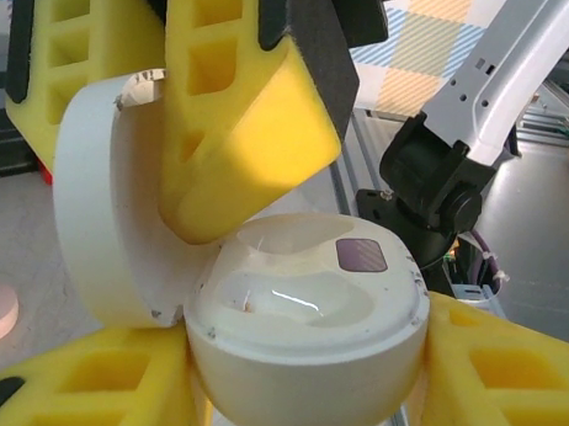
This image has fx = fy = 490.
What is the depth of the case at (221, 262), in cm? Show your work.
True size ≈ 6.1 cm
Opposite edges: (56, 145), (407, 394)
Size in the image = √((407 − 56)² + (394 − 145)²) = 430 px
Depth = focal length × true size / size in the image = 490 × 6.1 / 430 = 7.0 cm
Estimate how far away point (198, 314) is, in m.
0.070
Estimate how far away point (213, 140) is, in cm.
8.0
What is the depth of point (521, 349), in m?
0.066
